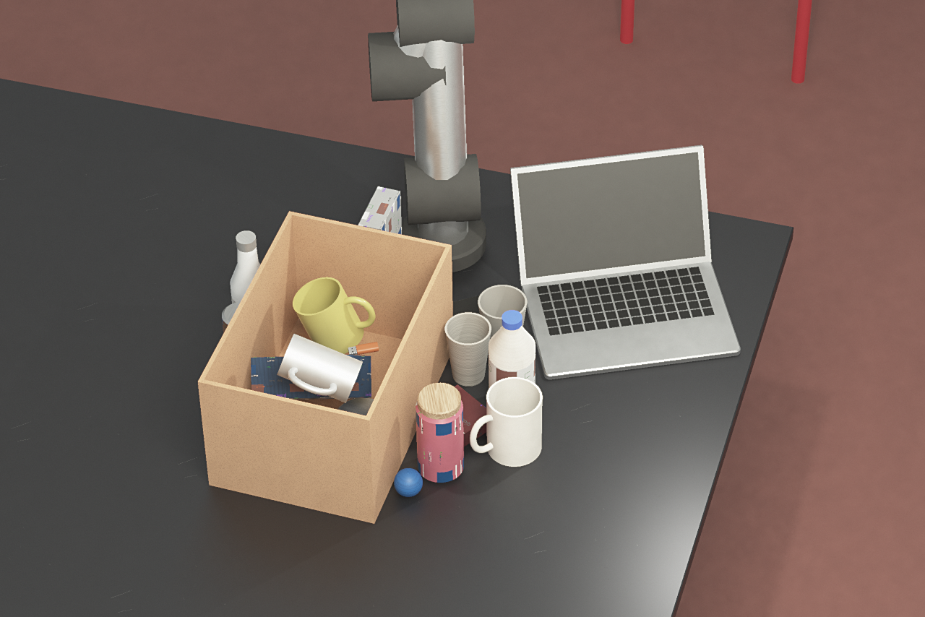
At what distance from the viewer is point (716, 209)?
562.1 centimetres

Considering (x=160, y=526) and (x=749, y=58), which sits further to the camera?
(x=749, y=58)

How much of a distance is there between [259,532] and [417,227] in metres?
0.66

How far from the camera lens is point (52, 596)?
402.6 centimetres

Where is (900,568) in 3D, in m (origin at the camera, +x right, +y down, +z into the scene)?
(0.772, 0.457, 4.943)

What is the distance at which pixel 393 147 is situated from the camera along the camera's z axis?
5767 mm

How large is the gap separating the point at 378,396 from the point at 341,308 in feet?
0.80

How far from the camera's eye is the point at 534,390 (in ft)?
13.70

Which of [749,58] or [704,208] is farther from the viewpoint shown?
[749,58]

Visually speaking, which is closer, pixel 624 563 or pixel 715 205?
pixel 624 563

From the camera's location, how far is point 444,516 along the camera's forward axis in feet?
13.54

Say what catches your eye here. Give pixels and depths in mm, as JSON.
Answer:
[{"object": "jar", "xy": [439, 433], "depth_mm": 4092}, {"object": "plug", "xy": [363, 348], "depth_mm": 4199}]

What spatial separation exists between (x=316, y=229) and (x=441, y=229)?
0.27 meters

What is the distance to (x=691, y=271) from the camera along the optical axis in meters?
4.48

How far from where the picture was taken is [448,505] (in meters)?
4.14

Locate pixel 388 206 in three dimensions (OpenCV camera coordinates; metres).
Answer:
(-0.115, -0.159, 4.355)

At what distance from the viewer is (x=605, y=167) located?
14.542 feet

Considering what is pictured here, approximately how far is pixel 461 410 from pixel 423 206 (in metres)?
0.45
